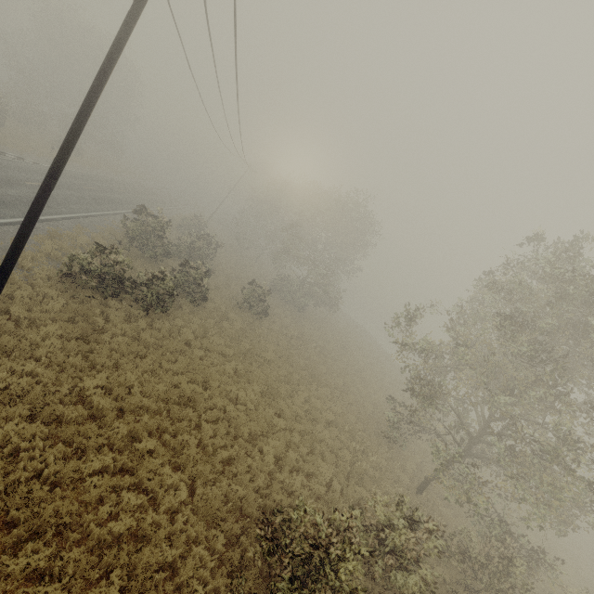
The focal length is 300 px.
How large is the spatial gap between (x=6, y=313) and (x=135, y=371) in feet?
15.7

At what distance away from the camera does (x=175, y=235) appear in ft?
105

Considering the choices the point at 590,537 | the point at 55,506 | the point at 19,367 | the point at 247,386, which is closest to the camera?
the point at 55,506

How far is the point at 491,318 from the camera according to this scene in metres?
12.7

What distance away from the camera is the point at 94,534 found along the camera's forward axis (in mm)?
6418

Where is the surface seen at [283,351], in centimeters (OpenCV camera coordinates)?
(-95, 381, 2086)

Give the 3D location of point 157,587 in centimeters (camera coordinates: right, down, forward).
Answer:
(-303, 628, 643)

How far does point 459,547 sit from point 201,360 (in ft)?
44.4

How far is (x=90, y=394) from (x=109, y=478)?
2796mm

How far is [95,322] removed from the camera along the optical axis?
39.9 ft

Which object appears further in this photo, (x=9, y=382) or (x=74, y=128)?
(x=9, y=382)

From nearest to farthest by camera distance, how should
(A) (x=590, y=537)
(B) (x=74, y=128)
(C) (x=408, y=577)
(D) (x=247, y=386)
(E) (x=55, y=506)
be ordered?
(E) (x=55, y=506), (B) (x=74, y=128), (C) (x=408, y=577), (D) (x=247, y=386), (A) (x=590, y=537)

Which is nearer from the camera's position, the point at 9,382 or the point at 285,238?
the point at 9,382

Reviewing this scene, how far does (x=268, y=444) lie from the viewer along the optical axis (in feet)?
40.9

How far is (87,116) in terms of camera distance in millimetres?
7336

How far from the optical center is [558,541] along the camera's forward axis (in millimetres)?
20453

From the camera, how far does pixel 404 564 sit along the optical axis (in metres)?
8.17

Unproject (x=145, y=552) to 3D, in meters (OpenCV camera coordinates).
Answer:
(-3.21, 5.41, 6.29)

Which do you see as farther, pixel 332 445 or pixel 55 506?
pixel 332 445

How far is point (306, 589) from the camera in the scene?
20.4 ft
